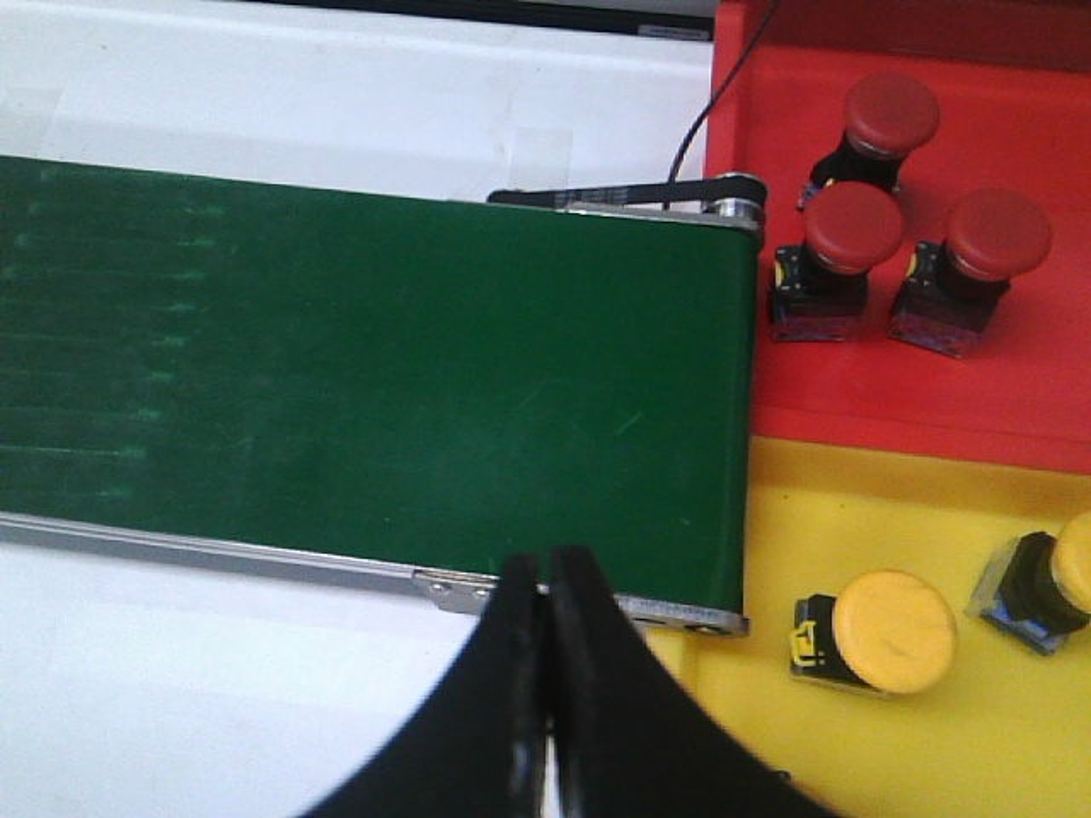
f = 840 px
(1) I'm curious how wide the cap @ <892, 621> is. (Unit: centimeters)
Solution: 3.7 cm
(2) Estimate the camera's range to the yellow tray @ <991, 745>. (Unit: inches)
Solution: 12.5 in
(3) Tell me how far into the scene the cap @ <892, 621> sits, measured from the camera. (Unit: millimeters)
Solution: 266 mm
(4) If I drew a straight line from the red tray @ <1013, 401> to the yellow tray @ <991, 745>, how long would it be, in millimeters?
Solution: 145 mm
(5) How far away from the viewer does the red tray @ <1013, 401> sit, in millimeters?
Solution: 372 mm
